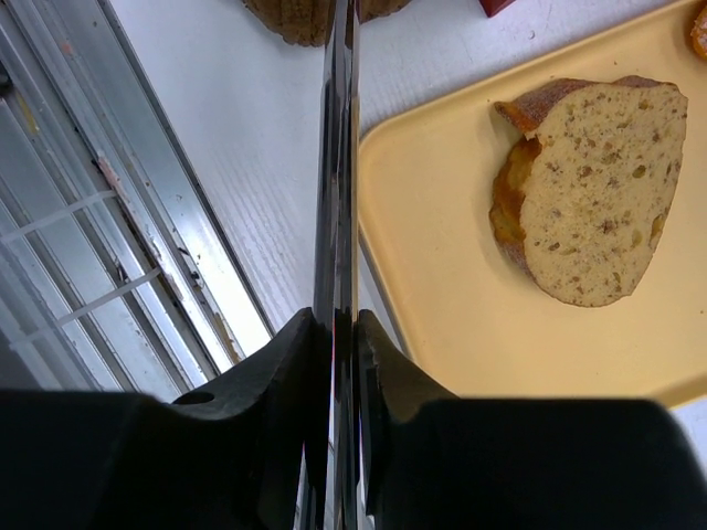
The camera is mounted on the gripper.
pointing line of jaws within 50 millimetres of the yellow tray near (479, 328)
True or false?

False

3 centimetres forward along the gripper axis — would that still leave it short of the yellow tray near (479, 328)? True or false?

True

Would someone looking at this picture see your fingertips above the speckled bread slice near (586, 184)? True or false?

False.

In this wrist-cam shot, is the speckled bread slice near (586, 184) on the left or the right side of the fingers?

I'd say right.

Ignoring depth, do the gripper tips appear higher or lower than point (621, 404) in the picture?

The gripper tips are higher in the picture.

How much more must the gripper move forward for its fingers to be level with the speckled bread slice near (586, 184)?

About 0.088 metres along the axis.

